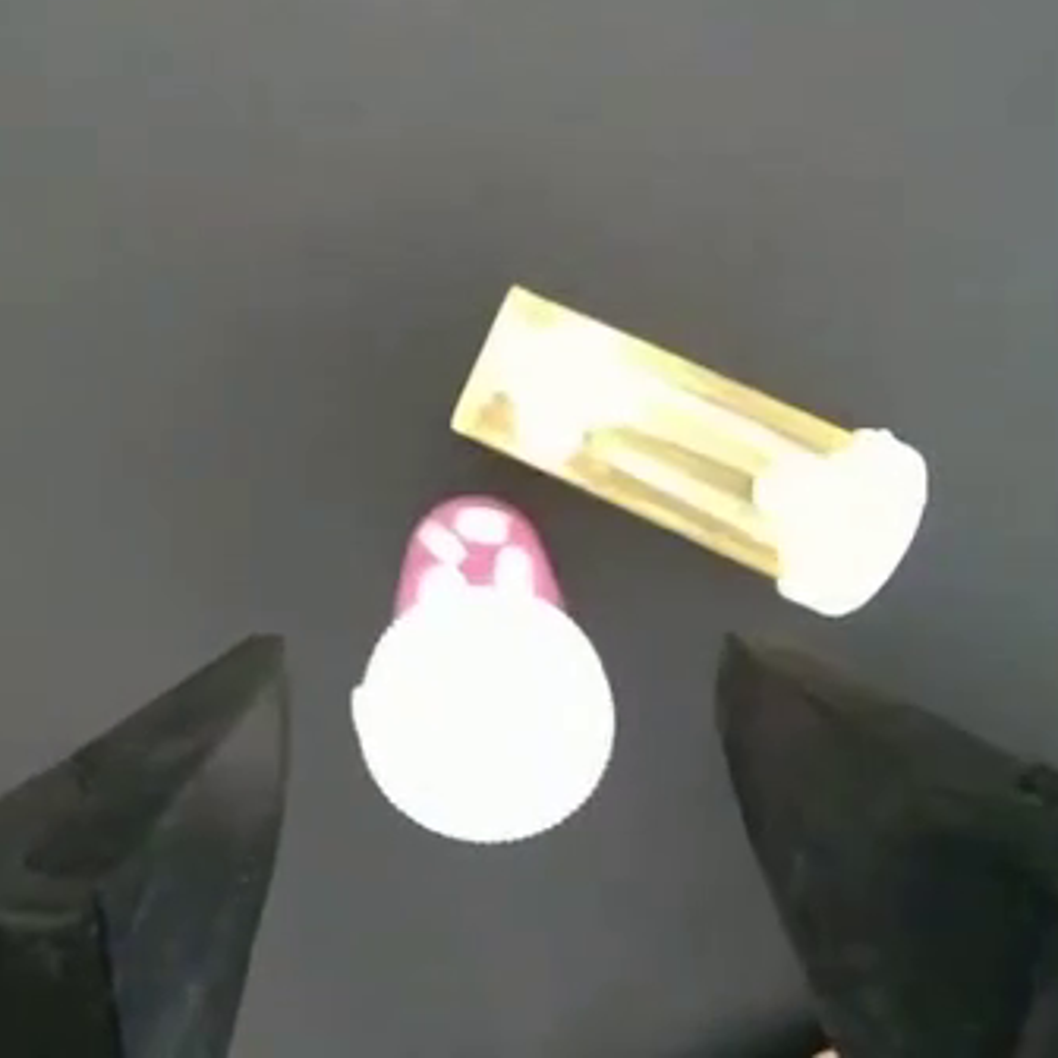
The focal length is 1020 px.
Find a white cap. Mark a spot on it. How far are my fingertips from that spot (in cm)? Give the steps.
Where the fingertips would meet: pixel (503, 670), depth ≈ 10.9 cm
White cap: pixel (480, 700), depth ≈ 11.1 cm
Ahead = object depth - fingertip depth = 11.1 - 10.9 = 0.2 cm
Right of the fingertips ≈ -0.2 cm
Down from the fingertips ≈ 0.4 cm
Distance = sqrt(ahead^2 + right^2 + down^2) = sqrt(0.2^2 + (-0.2)^2 + 0.4^2) = 0.5 cm
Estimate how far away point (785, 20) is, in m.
0.15
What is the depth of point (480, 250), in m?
0.16
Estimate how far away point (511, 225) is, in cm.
15.9
